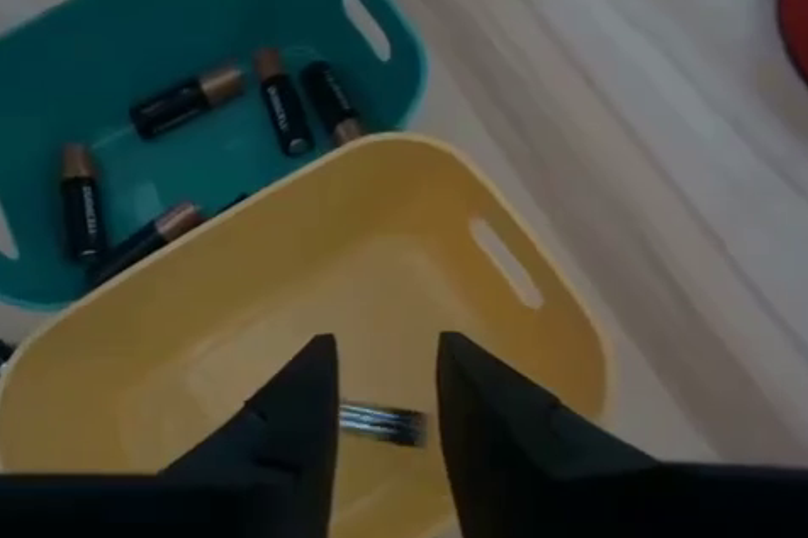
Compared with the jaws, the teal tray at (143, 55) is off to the left.
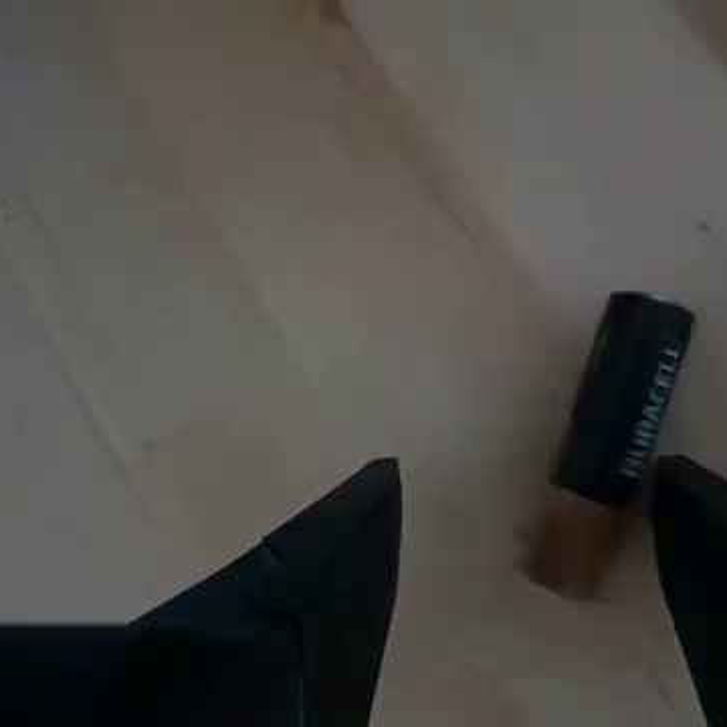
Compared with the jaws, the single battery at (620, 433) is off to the right.
